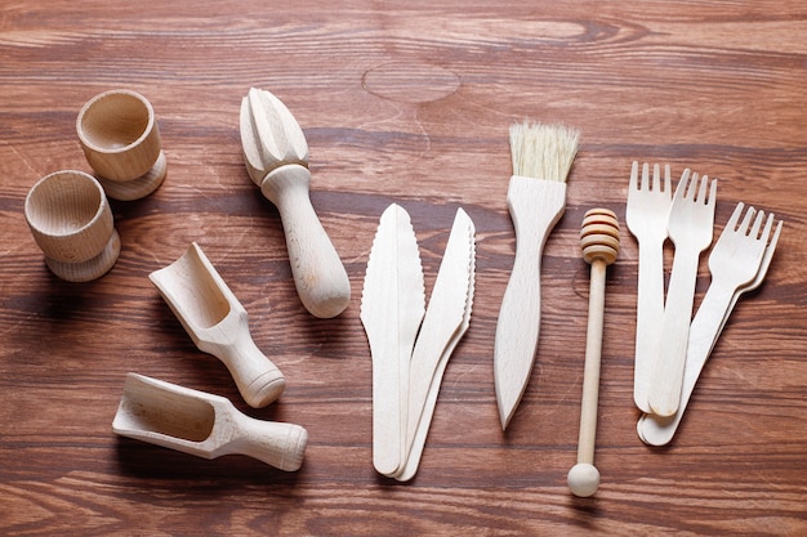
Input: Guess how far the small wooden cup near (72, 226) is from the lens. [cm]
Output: approx. 97.1 centimeters
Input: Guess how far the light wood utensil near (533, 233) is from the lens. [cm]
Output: approx. 97.1 centimeters
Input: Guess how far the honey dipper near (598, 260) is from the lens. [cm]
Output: approx. 95.5 centimeters
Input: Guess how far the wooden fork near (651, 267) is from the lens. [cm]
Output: approx. 96.2 centimeters
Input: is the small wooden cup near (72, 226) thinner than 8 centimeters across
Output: yes
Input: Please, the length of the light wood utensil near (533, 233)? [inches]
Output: approx. 7.5 inches
